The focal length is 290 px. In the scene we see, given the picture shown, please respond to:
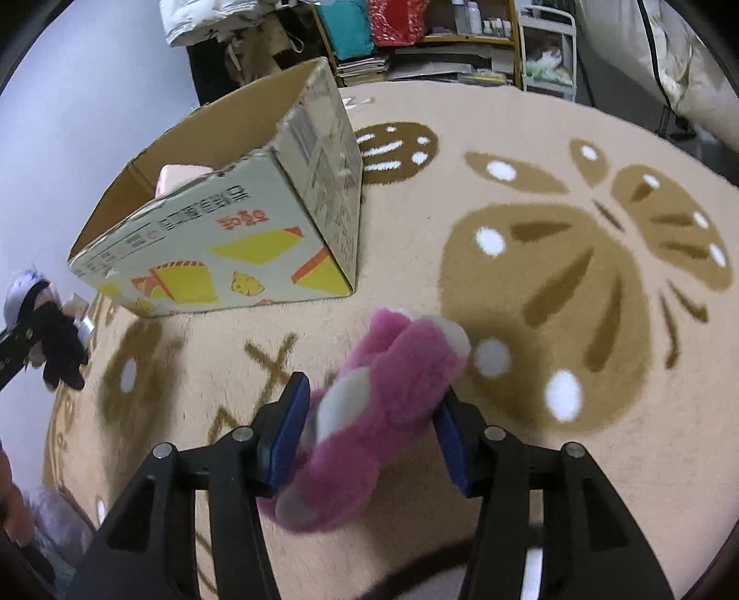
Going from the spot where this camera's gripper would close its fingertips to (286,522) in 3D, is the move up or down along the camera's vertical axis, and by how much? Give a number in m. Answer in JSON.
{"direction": "down", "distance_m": 0.039}

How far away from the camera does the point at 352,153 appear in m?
0.201

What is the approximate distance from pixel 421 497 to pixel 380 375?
75 millimetres

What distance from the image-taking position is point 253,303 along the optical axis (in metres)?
0.190

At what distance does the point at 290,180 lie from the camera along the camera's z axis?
99 mm

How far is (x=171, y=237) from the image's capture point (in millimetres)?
119

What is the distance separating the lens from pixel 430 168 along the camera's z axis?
0.218 metres

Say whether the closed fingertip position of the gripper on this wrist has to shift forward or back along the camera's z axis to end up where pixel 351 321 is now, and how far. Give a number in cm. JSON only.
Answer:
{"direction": "forward", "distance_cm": 4.2}

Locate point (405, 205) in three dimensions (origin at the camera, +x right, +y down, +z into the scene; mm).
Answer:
(28, -75, 203)

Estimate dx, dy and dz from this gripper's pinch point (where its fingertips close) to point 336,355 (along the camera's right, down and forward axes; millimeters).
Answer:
(-20, -8, 34)

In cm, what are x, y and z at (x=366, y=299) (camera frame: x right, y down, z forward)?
(-0.1, -0.4, 17.5)

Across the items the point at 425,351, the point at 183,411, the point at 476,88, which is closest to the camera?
the point at 425,351

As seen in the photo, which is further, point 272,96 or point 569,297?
point 272,96

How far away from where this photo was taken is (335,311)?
6.99 inches

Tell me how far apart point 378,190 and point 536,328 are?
0.521 feet

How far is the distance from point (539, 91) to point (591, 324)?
1005 mm

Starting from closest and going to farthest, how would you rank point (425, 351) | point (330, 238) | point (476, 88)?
point (425, 351)
point (330, 238)
point (476, 88)

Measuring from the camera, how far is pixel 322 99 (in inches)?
5.26

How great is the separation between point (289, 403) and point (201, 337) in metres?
0.152

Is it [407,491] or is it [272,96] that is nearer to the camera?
[407,491]

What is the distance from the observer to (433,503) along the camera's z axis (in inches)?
4.40

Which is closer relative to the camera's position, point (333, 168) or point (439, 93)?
point (333, 168)

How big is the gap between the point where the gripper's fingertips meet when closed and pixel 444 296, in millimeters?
69

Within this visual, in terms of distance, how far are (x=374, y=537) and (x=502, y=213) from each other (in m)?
0.217

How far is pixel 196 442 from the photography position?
154 mm

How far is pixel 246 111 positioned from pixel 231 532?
26.3cm

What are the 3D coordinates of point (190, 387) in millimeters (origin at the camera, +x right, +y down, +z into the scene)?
(-134, 60, 177)
